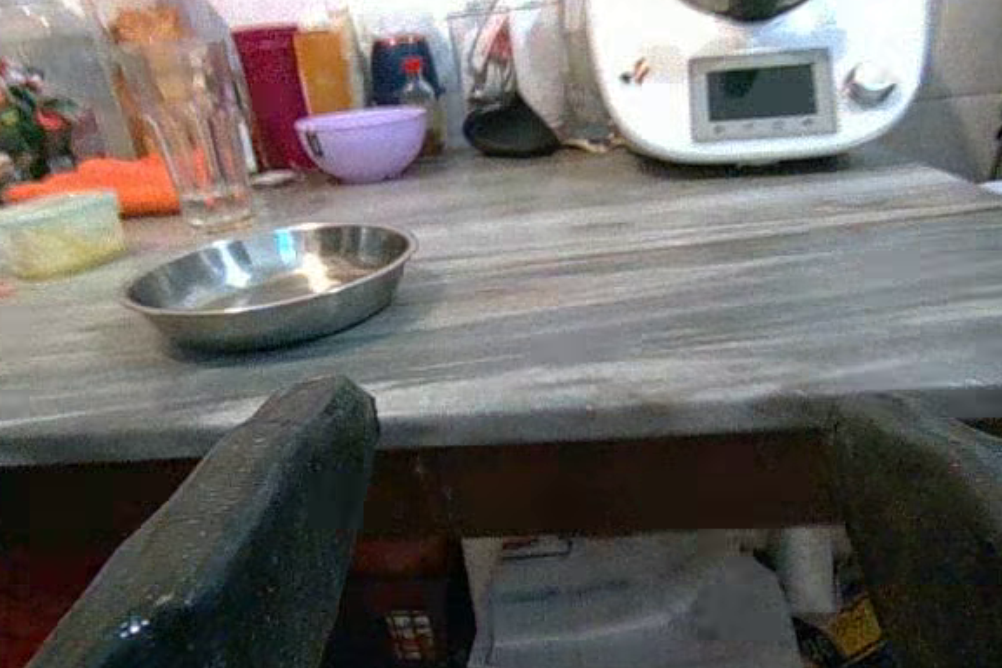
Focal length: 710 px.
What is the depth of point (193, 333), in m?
0.34
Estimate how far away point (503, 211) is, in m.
0.58
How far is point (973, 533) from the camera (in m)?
0.07
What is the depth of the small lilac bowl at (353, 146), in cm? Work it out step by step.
Actual span ~ 12.0 cm
Opposite edges: (307, 152), (423, 139)
Span in the image = sqrt((423 - 307)**2 + (152 - 139)**2) = 117 px
Distance = focal length * actual span / span in the image = 710 * 12.0 / 117 = 72.8 cm
